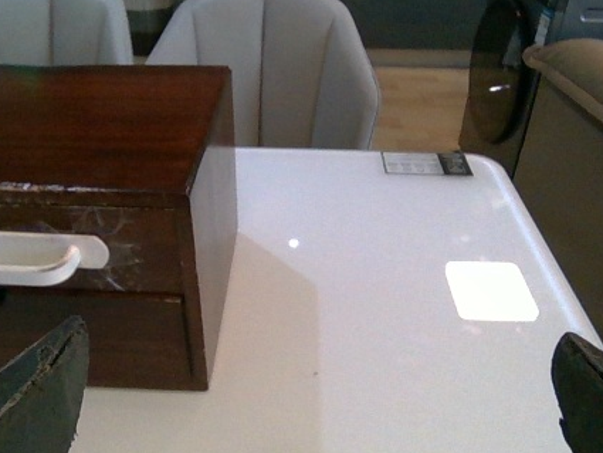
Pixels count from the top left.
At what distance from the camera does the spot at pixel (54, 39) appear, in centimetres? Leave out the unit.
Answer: 113.6
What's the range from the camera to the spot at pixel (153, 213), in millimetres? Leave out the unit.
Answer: 390
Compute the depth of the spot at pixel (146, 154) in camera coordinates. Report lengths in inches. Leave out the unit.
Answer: 16.7
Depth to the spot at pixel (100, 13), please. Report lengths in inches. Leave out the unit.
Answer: 42.9
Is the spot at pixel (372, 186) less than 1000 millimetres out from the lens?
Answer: Yes
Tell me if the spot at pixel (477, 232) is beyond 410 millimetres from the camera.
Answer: Yes
